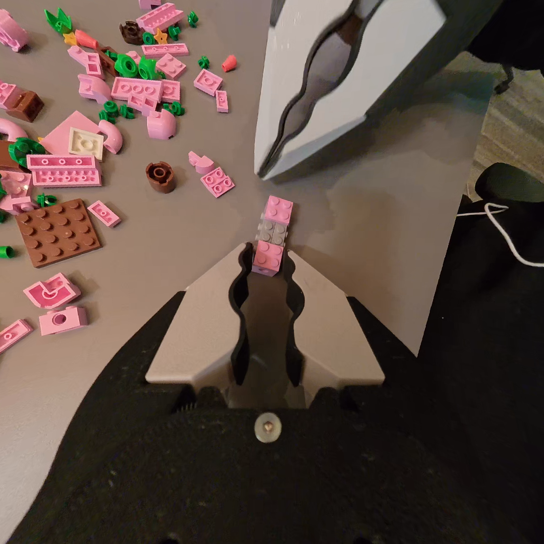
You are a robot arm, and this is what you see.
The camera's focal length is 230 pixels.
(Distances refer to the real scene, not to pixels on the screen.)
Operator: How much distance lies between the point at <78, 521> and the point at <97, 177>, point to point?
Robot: 157 mm
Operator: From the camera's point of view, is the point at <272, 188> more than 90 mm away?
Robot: yes
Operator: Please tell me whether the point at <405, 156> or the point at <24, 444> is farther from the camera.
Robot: the point at <405, 156>
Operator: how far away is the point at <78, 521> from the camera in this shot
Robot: 38 mm
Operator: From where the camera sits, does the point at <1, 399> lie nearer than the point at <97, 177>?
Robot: yes
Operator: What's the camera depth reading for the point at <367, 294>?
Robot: 165 mm
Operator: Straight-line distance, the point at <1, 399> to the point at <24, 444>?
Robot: 24 mm
